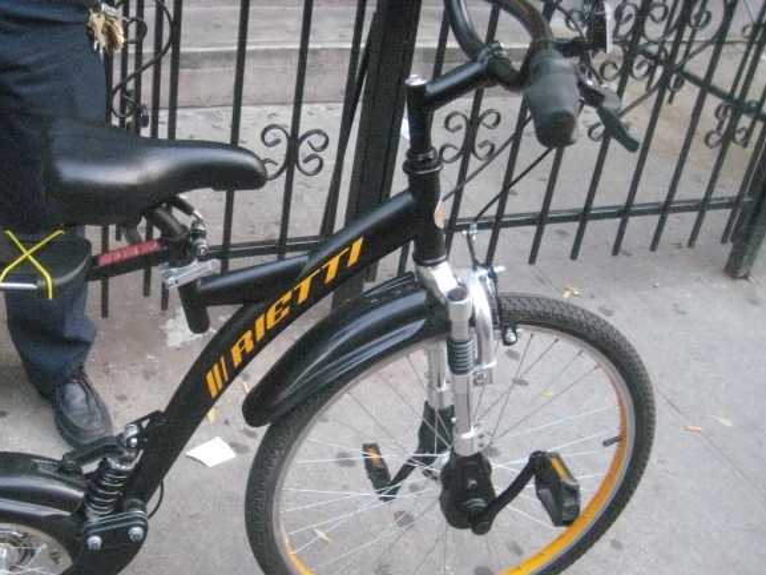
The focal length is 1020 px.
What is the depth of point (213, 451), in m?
3.111
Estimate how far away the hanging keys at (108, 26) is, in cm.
260.0
